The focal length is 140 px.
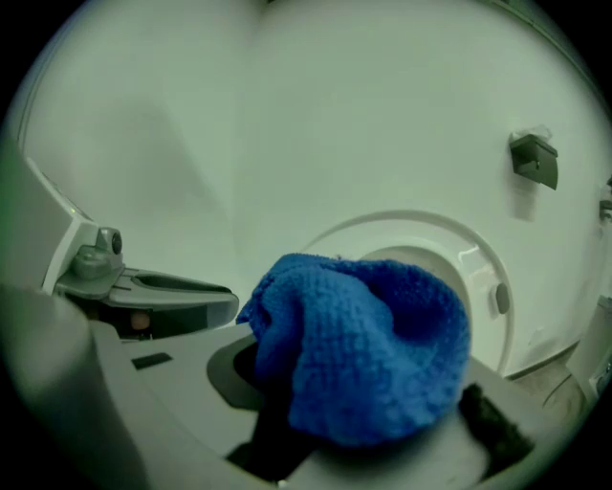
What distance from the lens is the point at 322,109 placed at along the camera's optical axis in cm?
35.9

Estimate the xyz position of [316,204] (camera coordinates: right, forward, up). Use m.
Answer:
(0.026, 0.431, 0.119)

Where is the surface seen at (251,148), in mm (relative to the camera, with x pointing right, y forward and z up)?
(-216, 468, 357)

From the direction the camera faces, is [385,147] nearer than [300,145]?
Yes

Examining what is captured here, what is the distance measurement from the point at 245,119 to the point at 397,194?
2.060ft

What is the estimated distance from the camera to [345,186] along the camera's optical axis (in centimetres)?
39.0

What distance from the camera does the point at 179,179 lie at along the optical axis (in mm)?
328

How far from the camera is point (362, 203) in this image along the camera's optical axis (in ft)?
1.255

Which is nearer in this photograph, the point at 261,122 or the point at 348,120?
the point at 348,120

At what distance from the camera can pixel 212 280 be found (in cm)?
50.0

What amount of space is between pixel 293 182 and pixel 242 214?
0.817 ft

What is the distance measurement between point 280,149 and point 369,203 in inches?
13.37

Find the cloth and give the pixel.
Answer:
[374, 344]

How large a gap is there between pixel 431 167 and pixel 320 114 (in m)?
0.364

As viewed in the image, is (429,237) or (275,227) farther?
(275,227)

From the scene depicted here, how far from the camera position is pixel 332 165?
1.283ft

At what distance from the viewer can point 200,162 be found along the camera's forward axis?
0.373m

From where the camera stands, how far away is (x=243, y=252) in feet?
1.886

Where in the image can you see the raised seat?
(478, 256)
